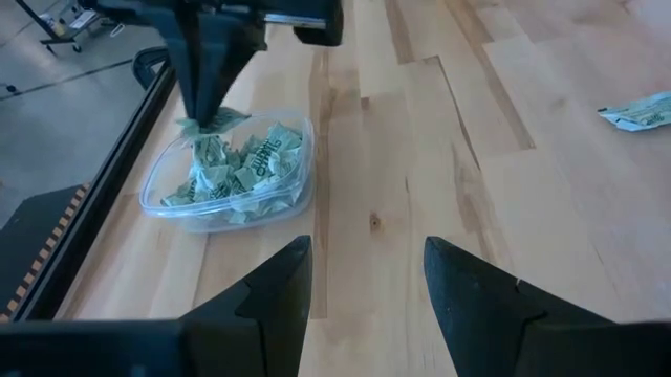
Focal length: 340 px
1. To center the gripper on the packet at (x=231, y=118), go left or right?
Left.
2. My hand camera: how far up or down to the packet at (x=231, y=118) from my aim?
Up 2.0 centimeters.
3. How far ahead along the tool axis is the packet at (x=231, y=118) from the TCP?
Approx. 16.4 centimeters.
